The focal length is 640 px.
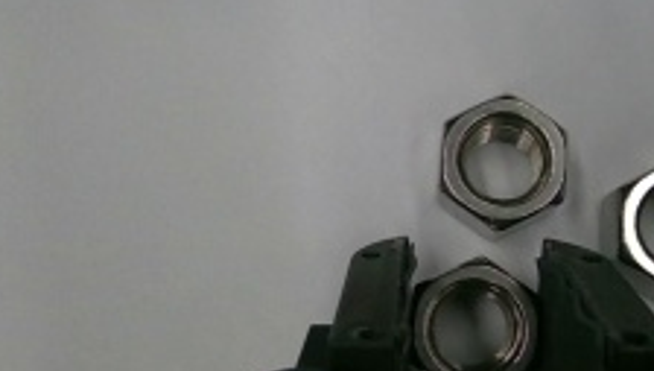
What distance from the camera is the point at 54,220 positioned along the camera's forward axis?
124 millimetres

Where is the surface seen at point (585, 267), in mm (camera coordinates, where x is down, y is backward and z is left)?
(11, -83, -36)

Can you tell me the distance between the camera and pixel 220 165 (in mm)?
122

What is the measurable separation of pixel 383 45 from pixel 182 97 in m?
0.04

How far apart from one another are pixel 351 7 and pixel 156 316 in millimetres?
68

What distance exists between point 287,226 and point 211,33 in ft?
0.13

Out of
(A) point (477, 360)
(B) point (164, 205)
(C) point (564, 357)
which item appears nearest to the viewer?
(C) point (564, 357)

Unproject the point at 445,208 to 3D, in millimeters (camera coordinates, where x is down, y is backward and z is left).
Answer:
(4, -113, -22)

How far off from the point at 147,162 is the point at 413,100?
51 millimetres

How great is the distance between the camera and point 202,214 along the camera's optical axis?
4.72 inches

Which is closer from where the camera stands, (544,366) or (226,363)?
(544,366)

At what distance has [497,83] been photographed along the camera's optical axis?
0.12 m

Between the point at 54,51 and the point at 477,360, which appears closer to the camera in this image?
the point at 477,360

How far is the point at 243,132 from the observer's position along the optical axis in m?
0.12

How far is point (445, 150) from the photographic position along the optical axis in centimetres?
10.6

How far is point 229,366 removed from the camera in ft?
0.37

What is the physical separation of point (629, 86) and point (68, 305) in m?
0.11

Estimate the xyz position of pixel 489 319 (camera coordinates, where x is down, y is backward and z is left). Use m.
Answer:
(0.023, -0.104, -0.028)

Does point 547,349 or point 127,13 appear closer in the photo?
point 547,349

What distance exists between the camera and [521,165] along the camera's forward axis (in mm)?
113

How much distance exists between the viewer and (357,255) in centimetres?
9.1

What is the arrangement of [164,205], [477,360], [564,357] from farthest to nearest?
[164,205] > [477,360] > [564,357]

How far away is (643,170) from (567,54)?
0.03 m
